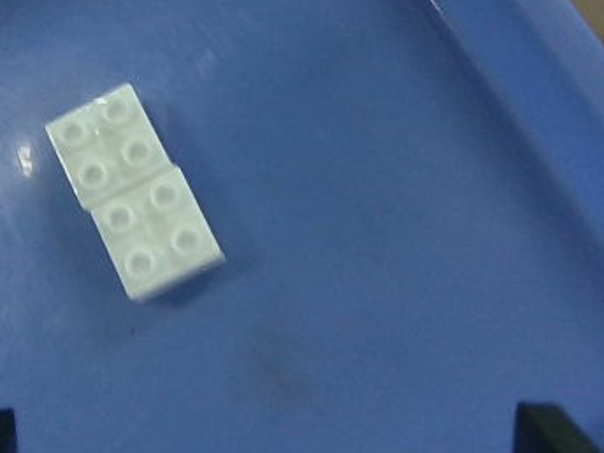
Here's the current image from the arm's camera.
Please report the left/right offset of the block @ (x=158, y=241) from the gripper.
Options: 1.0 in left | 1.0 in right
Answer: 1.0 in left
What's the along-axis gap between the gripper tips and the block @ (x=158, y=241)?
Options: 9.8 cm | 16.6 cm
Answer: 9.8 cm
